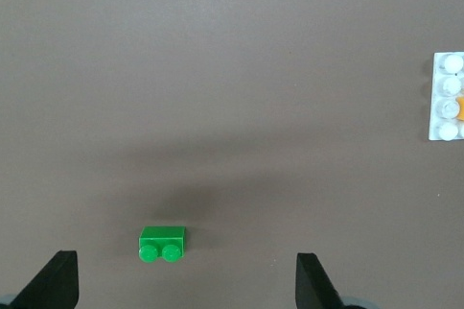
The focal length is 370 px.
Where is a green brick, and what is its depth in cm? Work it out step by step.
Pixel: (158, 241)
Opposite edges: (139, 244), (184, 244)
Span in the image = 184 - 139 = 45 px
Physical span ≈ 6.4 cm
Depth = focal length × physical span / span in the image = 370 × 6.4 / 45 = 52.6 cm
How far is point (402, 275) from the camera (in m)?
0.583
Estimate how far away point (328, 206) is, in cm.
56.2
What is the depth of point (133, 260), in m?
0.573
